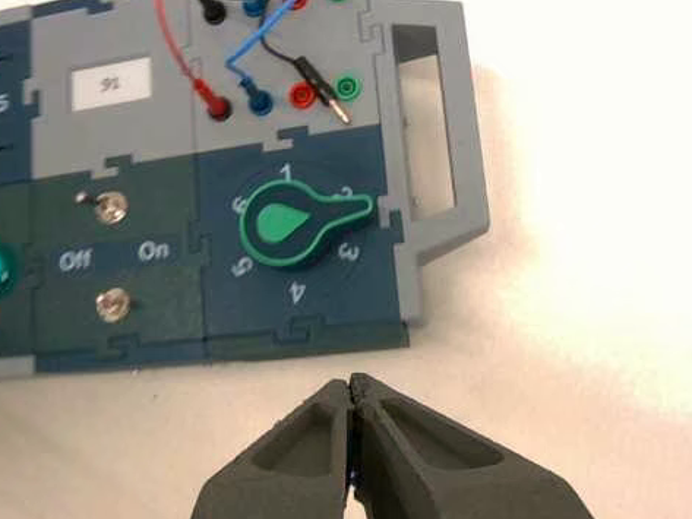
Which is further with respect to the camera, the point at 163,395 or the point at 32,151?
the point at 163,395

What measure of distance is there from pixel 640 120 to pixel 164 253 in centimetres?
28.8

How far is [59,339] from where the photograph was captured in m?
0.326

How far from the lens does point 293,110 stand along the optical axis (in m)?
0.327

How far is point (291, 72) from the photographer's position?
0.331m

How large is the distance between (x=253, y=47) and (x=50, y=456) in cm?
30.0

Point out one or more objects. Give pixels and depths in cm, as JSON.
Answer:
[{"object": "red lead", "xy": [207, 94], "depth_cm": 31.5}, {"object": "glossy green teardrop knob", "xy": [299, 225], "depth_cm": 29.3}, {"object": "black lead", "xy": [281, 53], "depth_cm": 33.4}]

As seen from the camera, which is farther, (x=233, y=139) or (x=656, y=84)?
(x=656, y=84)

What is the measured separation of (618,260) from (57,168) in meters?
0.326

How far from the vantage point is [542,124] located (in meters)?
0.392

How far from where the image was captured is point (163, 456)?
1.297 feet

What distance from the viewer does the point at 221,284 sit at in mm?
315

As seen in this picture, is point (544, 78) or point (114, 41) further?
point (544, 78)

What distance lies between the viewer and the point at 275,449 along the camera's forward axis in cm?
9.3

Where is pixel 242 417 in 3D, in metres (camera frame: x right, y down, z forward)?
(-0.067, 0.101, 0.392)

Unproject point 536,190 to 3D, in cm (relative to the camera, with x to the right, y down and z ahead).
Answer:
(11.5, -4.1, 38.6)

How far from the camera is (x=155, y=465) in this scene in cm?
39.5

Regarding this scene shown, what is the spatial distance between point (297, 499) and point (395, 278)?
226 mm
